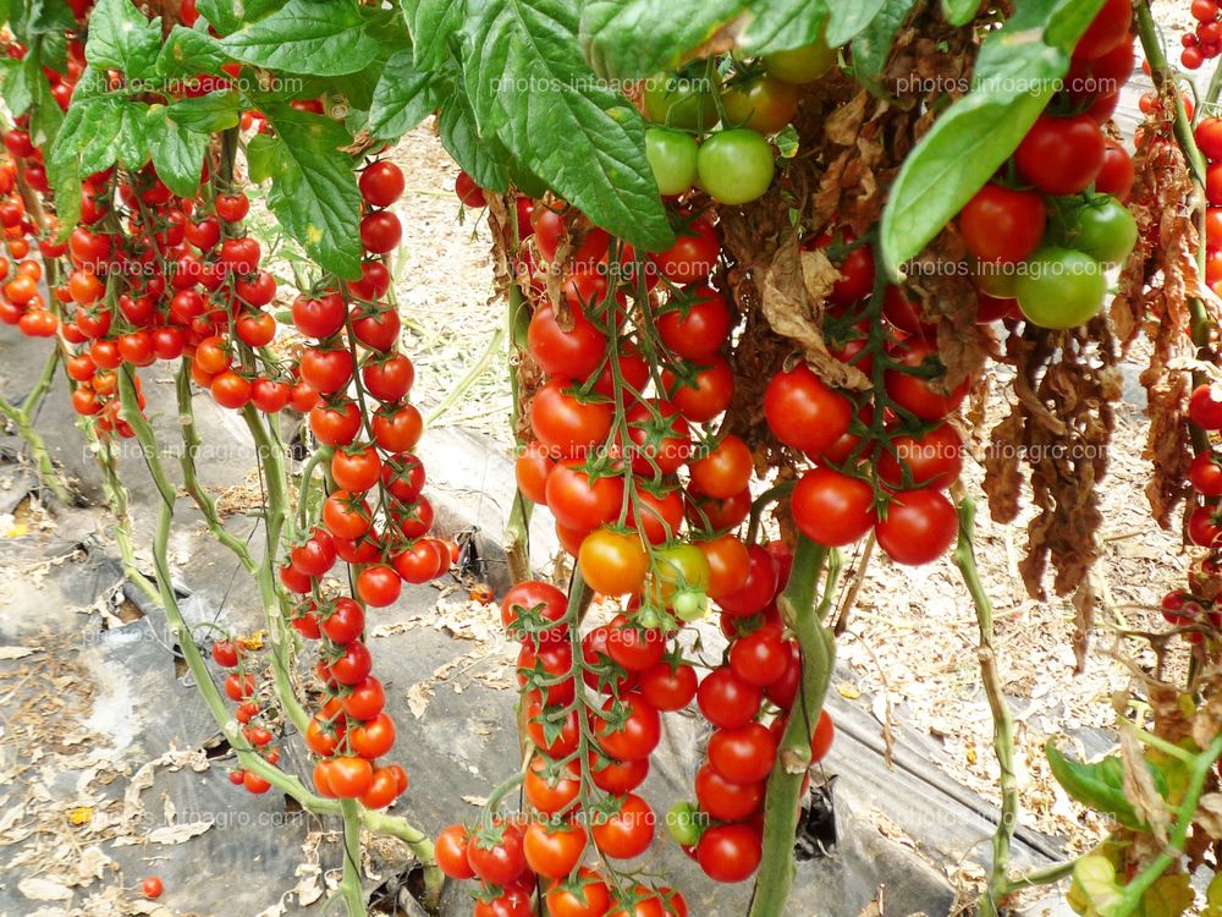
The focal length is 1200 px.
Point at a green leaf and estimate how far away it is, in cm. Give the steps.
Location: (315, 188)
Edge pixels: (287, 105), (345, 278)
Span in the image = √((345 - 287)² + (278 - 105)²) = 182 px
Physical span ≈ 9.3 cm
Depth = focal length · physical span / span in the image = 1200 · 9.3 / 182 = 61.3 cm
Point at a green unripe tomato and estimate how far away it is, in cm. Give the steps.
Location: (1061, 287)
Edge pixels: (1018, 294), (1106, 281)
Span in the image = √((1106 - 1018)² + (294 - 281)²) = 89 px
Physical span ≈ 3.0 cm
Depth = focal length · physical span / span in the image = 1200 · 3.0 / 89 = 40.4 cm
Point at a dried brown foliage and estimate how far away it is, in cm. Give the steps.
Location: (1056, 452)
Edge pixels: (1061, 333), (1078, 658)
Span in the image = √((1078 - 1061)² + (658 - 333)²) = 325 px
Physical span ≈ 12.6 cm
Depth = focal length · physical span / span in the image = 1200 · 12.6 / 325 = 46.5 cm
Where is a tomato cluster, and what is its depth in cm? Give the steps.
Location: (744, 725)
Edge pixels: (717, 879), (779, 542)
Span in the image = √((779 - 717)² + (879 - 542)²) = 343 px
Physical span ≈ 16.3 cm
Depth = focal length · physical span / span in the image = 1200 · 16.3 / 343 = 57.0 cm
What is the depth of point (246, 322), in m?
0.889
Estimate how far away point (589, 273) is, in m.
0.487
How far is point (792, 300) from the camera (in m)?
0.437
